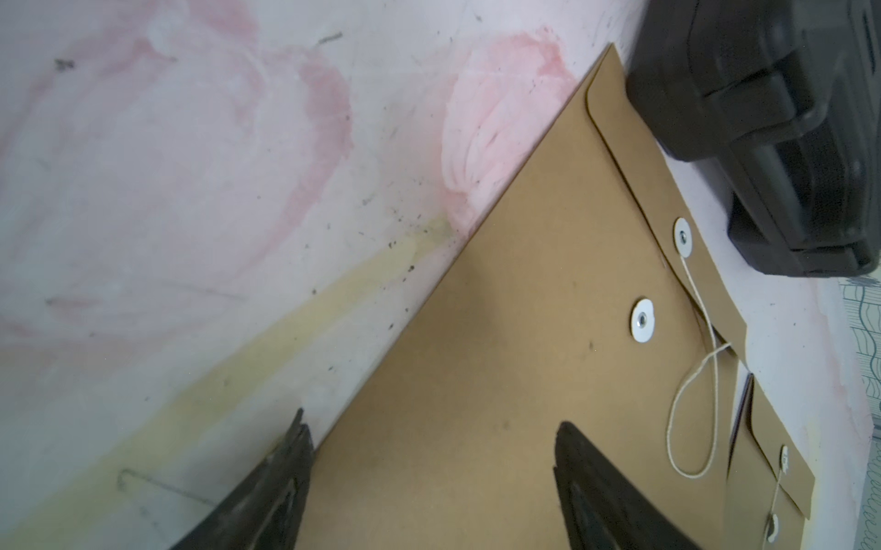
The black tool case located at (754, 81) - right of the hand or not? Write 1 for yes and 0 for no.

1

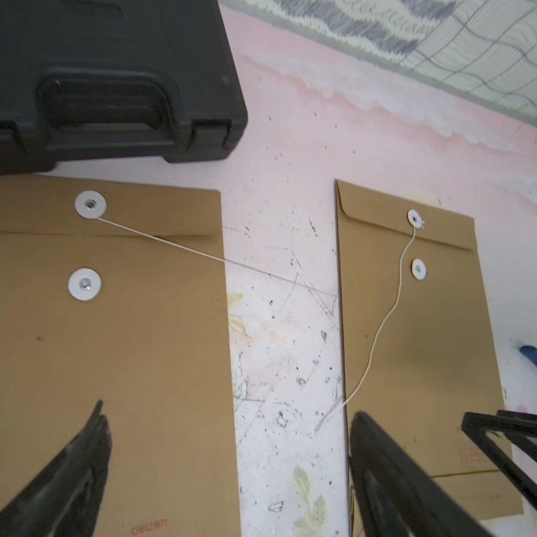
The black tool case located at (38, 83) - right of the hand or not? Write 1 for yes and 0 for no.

0

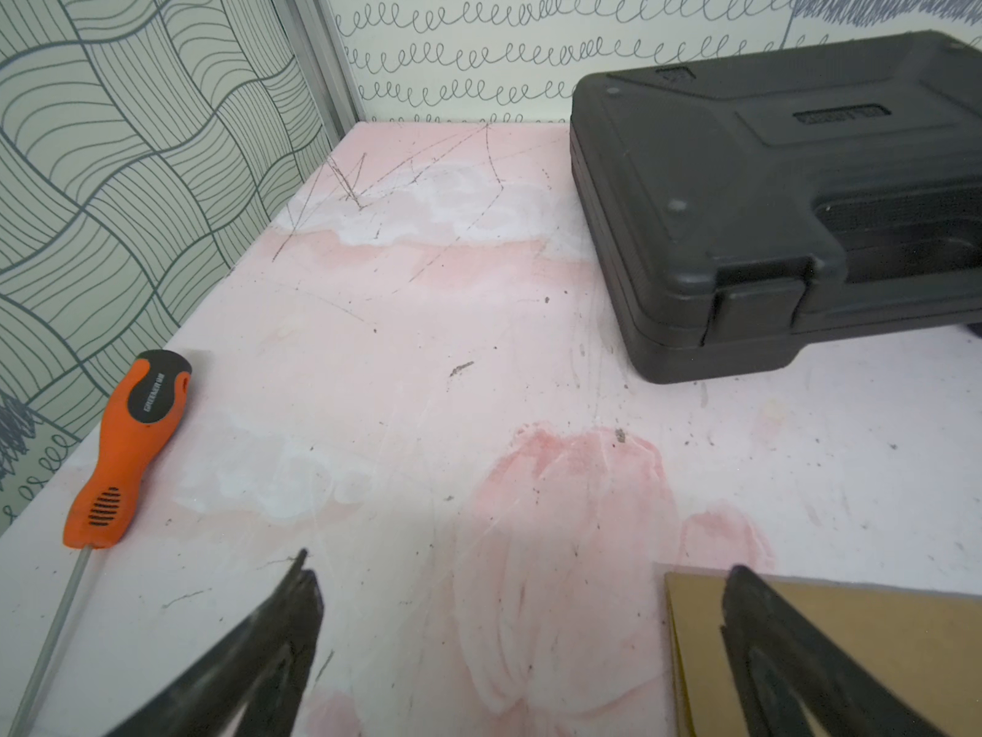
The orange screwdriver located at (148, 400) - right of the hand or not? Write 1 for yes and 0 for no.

0

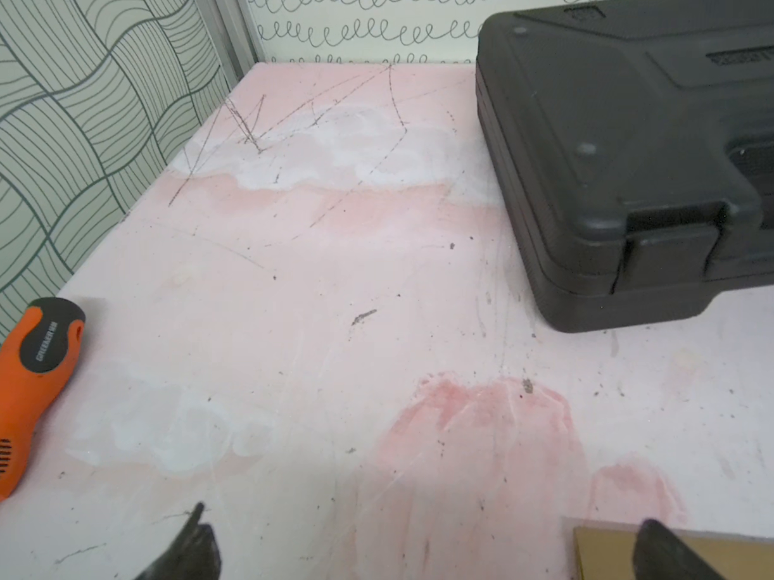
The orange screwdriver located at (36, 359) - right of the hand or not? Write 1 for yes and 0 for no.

0

